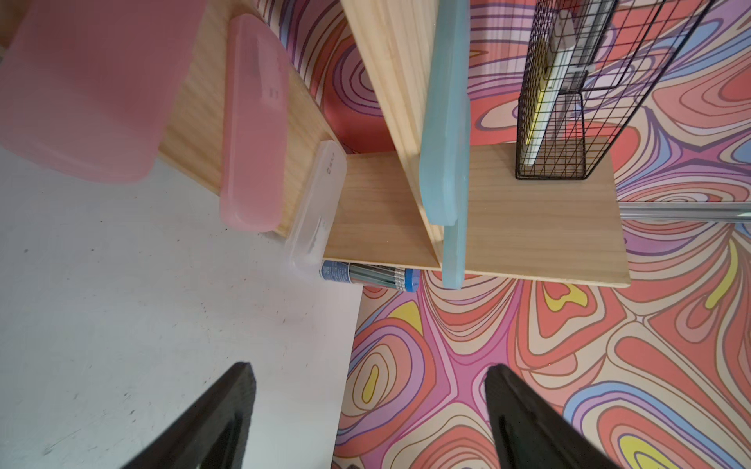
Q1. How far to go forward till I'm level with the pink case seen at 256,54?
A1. 272 millimetres

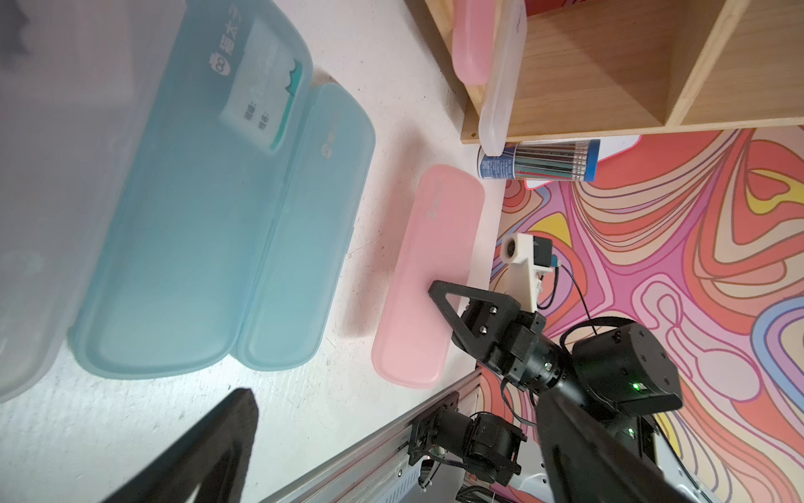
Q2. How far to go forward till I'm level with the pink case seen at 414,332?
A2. 155 millimetres

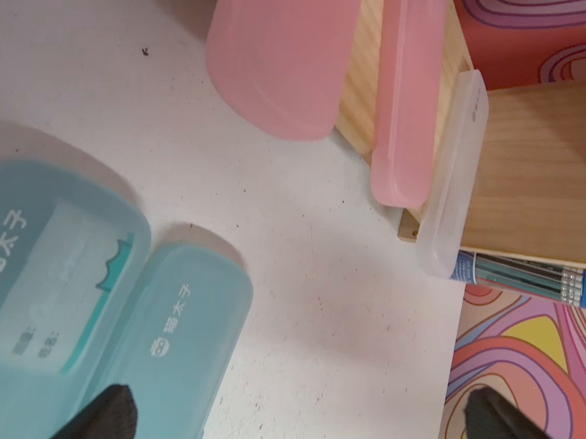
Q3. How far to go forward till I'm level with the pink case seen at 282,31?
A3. 106 millimetres

